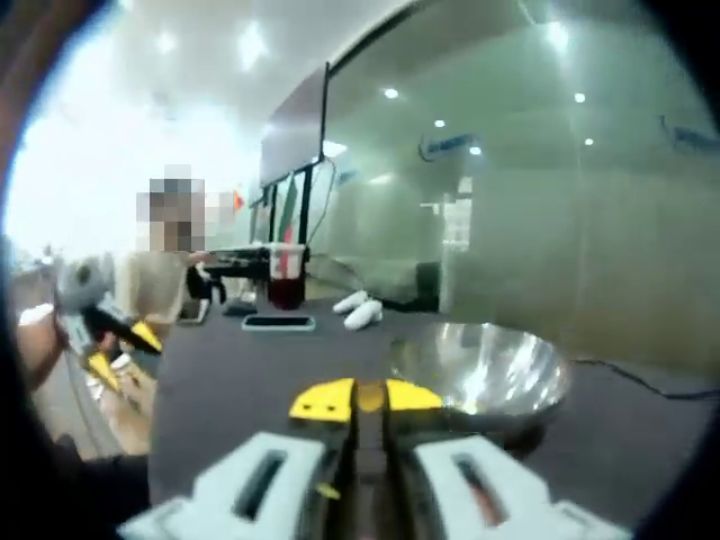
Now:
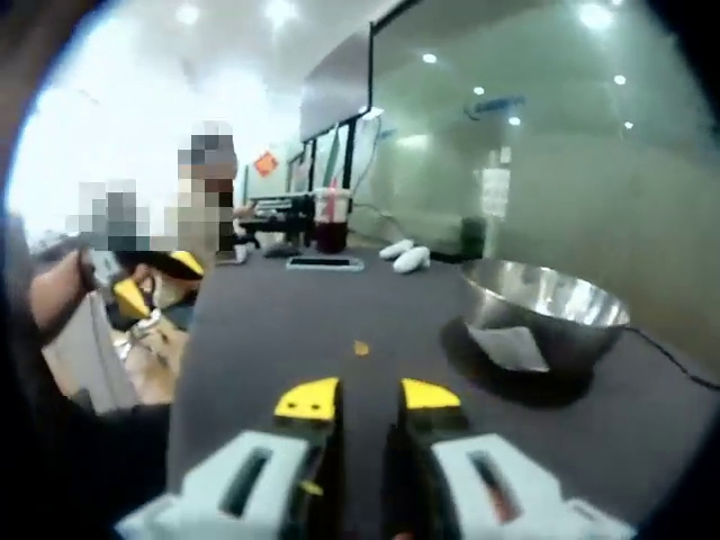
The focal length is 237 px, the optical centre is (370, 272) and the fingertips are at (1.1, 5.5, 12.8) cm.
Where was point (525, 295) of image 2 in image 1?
[465, 359]
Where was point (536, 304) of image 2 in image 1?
[476, 367]
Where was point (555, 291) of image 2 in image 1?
[496, 353]
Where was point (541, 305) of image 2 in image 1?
[481, 368]
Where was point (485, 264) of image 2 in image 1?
[420, 334]
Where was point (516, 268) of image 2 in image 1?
[454, 331]
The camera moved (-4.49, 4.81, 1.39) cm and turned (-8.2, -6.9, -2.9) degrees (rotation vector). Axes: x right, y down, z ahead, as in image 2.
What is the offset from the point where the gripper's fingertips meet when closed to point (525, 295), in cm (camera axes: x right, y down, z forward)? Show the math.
Match in image 1: (465, 359)
Lens distortion: too large to triangulate
Depth: about 24.1 cm
Right of the camera: about 18.8 cm
Down from the camera: about 2.7 cm
Offset = (right, down, depth) - fingertips = (18.8, 2.7, 24.1) - (1.1, 5.5, 12.8) = (17.7, -2.8, 11.3) cm
If I closed now, would that point be between the fingertips? no
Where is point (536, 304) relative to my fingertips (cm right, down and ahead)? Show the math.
Match in image 1: (476, 367)
Lens distortion: too large to triangulate
Depth: about 23.0 cm
Right of the camera: about 19.8 cm
Down from the camera: about 3.8 cm
Offset = (right, down, depth) - fingertips = (19.8, 3.8, 23.0) - (1.1, 5.5, 12.8) = (18.7, -1.7, 10.2) cm
If I closed now, would that point be between the fingertips? no
